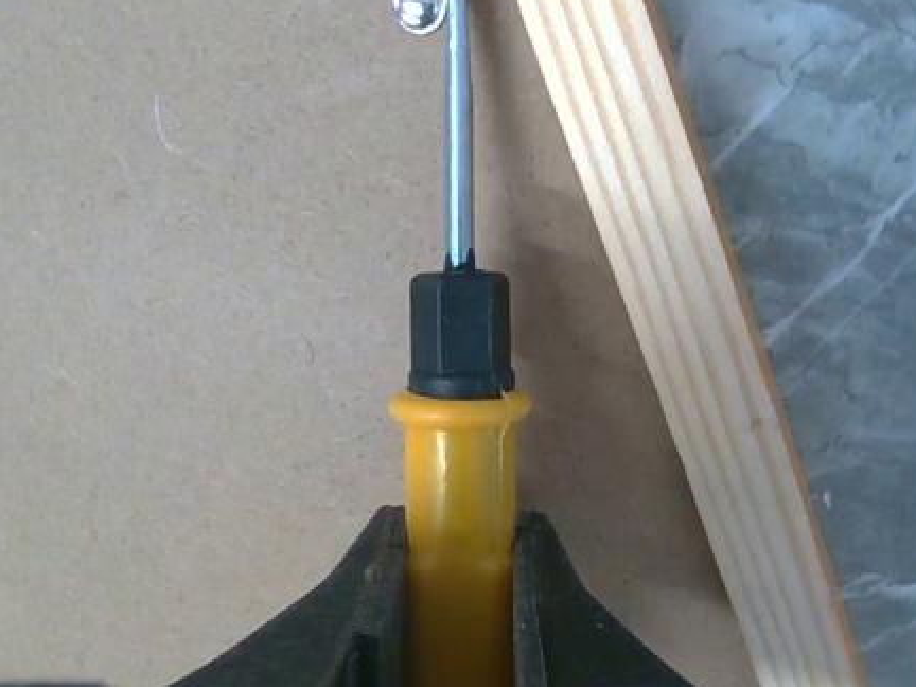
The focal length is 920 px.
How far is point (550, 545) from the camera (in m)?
0.122
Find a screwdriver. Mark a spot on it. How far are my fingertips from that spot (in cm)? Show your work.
Where the fingertips would meet: pixel (468, 529), depth ≈ 14.9 cm
Screwdriver: pixel (459, 408), depth ≈ 11.9 cm
Ahead = object depth − fingertip depth = 11.9 − 14.9 = -3.0 cm
Right of the fingertips ≈ 0.0 cm
Down from the fingertips ≈ -1.9 cm
Straight-line distance = √(ahead² + right² + down²) = √((-3.0)² + 0.0² + (-1.9)²) = 3.6 cm
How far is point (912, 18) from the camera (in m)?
0.120
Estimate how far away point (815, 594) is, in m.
0.141
